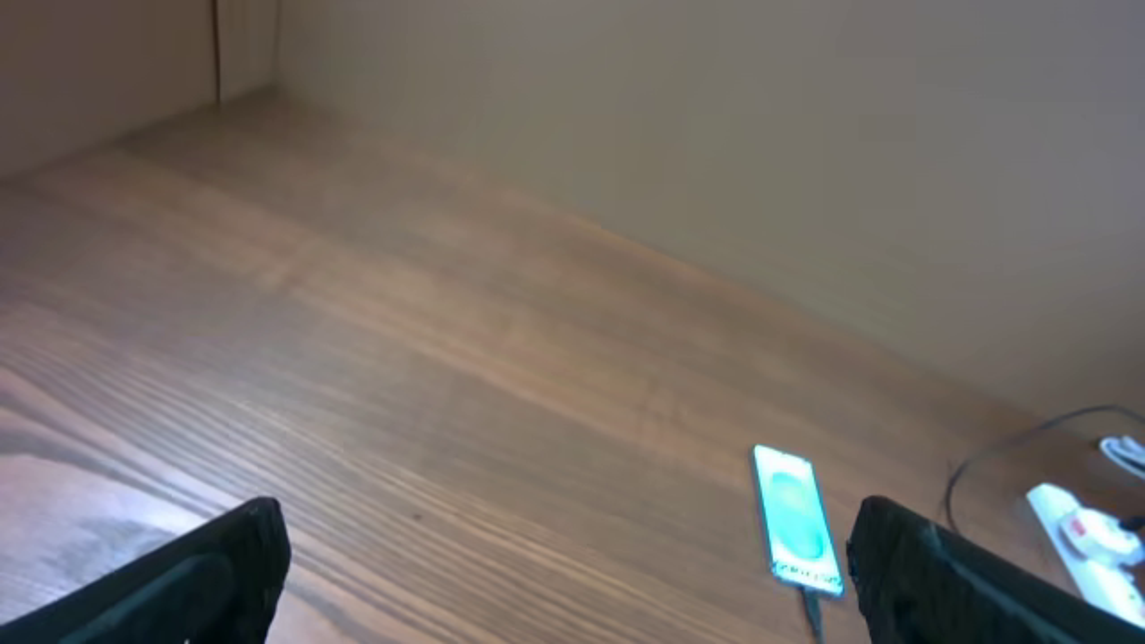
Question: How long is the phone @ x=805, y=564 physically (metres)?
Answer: 0.141 m

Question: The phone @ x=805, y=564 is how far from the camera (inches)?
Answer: 20.0 in

